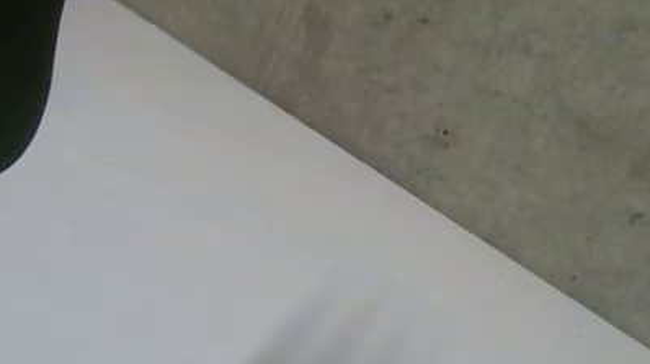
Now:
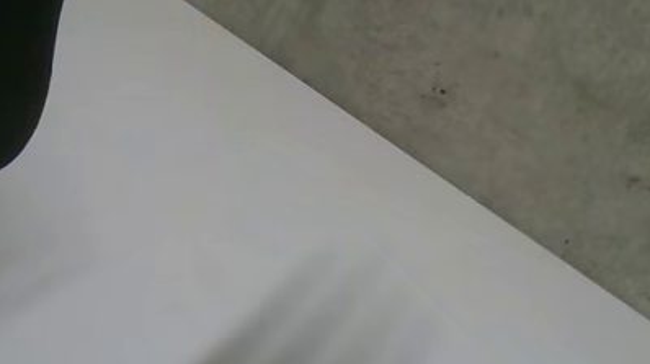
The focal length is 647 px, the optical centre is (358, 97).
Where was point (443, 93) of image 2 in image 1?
[446, 134]
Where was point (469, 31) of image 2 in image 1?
[469, 72]
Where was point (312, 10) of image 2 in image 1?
[314, 54]
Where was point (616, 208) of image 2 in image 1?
[622, 243]
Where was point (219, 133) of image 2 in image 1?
[227, 181]
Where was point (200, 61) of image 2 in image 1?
[205, 108]
